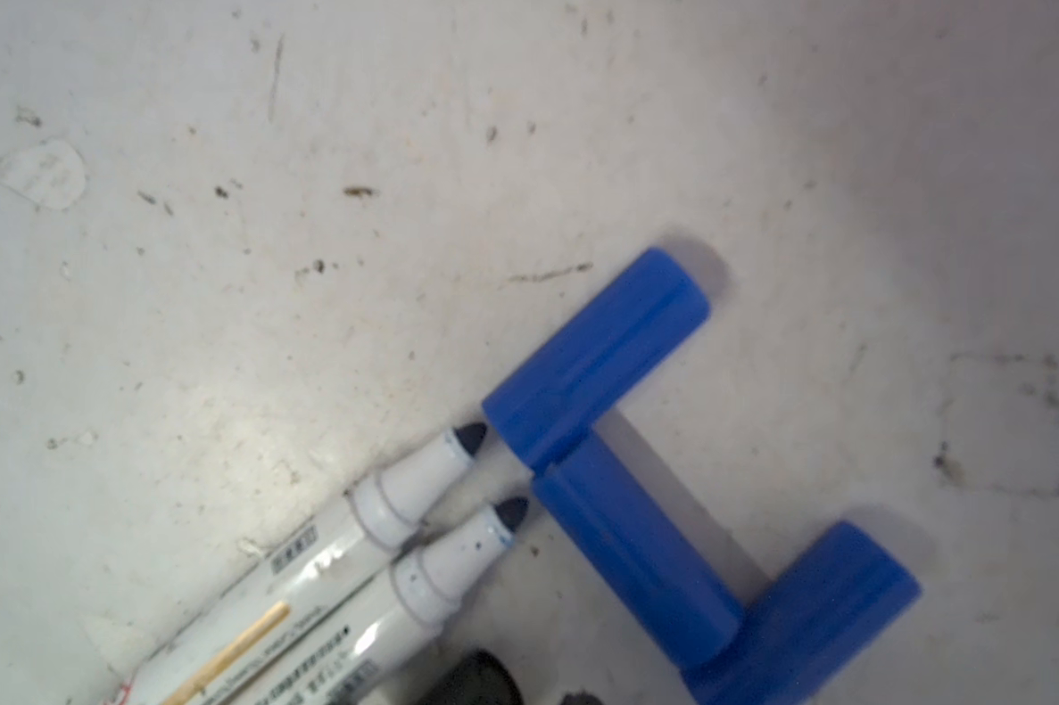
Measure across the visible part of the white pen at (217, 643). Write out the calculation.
Actual size ≈ 1.3 cm
Endpoints: (197, 619), (249, 680)
Size in the image = √((249 - 197)² + (680 - 619)²) = 80 px
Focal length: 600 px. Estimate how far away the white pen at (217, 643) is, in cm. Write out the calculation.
Distance from the camera = focal length · actual size / size in the image = 600 · 1.3 / 80 = 9.8 cm
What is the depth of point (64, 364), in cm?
11.1
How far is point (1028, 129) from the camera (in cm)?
8.6
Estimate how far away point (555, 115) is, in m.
0.095
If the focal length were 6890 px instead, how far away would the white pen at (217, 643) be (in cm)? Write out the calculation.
Distance from the camera = focal length · actual size / size in the image = 6890 · 1.3 / 80 = 112.0 cm
